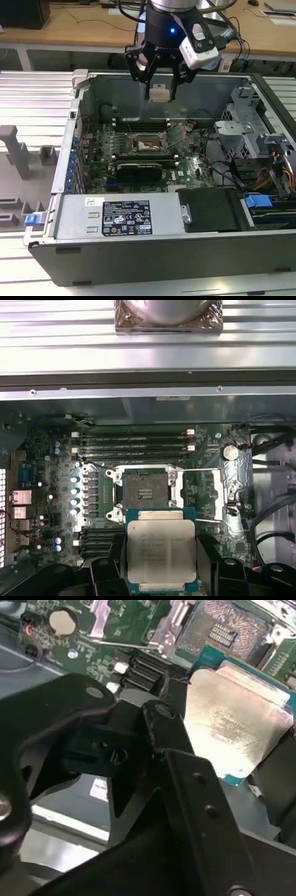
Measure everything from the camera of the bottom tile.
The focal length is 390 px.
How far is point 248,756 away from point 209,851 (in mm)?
91

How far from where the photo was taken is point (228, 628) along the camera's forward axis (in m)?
0.283

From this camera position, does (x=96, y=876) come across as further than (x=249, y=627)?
No

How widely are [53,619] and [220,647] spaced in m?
0.130

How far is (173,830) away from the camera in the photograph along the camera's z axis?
77 millimetres

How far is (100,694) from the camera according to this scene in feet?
0.346

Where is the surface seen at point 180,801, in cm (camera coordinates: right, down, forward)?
(0.7, 1.0, 7.7)

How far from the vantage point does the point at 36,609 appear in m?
0.308

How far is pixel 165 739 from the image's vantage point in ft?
0.323

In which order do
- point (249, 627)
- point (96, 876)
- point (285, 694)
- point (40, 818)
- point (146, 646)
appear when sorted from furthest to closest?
point (146, 646) > point (249, 627) > point (40, 818) > point (285, 694) > point (96, 876)

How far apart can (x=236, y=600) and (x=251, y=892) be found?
0.252m

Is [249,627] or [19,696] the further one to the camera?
[249,627]

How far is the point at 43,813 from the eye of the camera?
22.2 centimetres

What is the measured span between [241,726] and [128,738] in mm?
55

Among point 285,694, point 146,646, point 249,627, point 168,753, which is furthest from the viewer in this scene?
point 146,646

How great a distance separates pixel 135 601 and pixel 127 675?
6.0 cm

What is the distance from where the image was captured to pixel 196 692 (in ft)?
0.449

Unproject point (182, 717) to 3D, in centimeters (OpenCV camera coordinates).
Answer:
(1.0, -0.9, 11.4)

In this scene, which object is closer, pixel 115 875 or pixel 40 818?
pixel 115 875

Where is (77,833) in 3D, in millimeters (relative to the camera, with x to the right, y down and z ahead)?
(-39, 48, 227)

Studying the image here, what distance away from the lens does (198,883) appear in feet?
0.205

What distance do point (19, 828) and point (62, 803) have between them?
0.172m

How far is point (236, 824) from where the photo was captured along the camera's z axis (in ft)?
0.249
